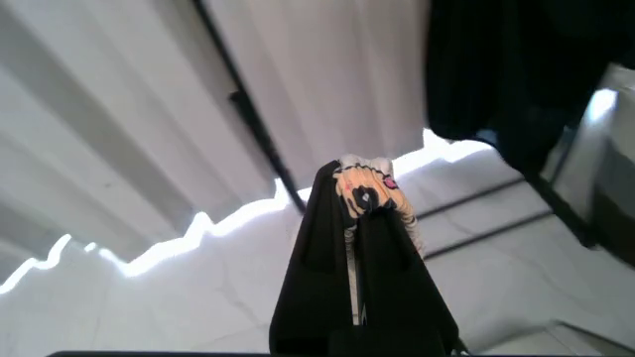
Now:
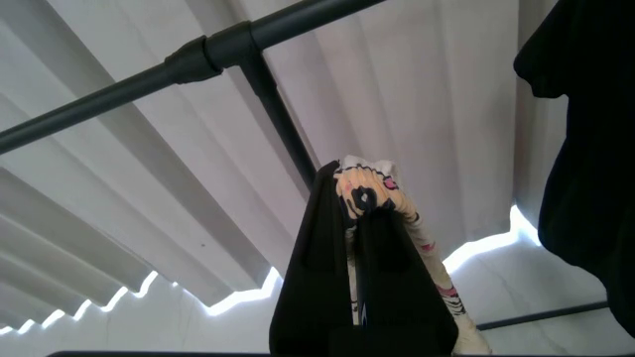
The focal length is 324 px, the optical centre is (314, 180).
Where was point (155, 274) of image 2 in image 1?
[67, 238]
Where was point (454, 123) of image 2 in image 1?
[354, 18]
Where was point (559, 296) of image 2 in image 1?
[465, 192]
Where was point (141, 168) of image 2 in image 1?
[17, 81]
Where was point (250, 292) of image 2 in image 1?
[173, 242]
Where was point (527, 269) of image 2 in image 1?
[438, 175]
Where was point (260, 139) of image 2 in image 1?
[156, 37]
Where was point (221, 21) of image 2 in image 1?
out of view
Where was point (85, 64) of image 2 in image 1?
out of view
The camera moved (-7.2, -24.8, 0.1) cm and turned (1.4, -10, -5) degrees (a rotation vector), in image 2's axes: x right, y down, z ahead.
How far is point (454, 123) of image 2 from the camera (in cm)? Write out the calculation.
Match in image 1: (354, 18)
Lens distortion: small
Without the rotation = (354, 18) rotated by (-1.4, 10, 5) degrees = (427, 28)
Disparity in y = 28 - 123 = -95 px
Pixels from centre = 28 - 180 = -152 px
Depth = (focal length · move down - pixels from centre · move ahead) / disparity = (324 · (-24.8) - (-152) · 0.1) / (-95) = (-8035.2 - (-15.2)) / (-95) = -8020 / (-95) = 84.4 cm
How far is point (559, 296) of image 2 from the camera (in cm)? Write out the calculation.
Match in image 1: (465, 192)
Lens distortion: small
Without the rotation = (465, 192) rotated by (-1.4, 10, 5) degrees = (539, 219)
Disparity in y = 219 - 296 = -77 px
Pixels from centre = 219 - 180 = 39 px
Depth = (focal length · move down - pixels from centre · move ahead) / disparity = (324 · (-24.8) - 39 · 0.1) / (-77) = (-8035.2 - 3.9) / (-77) = -8039.1 / (-77) = 104.4 cm
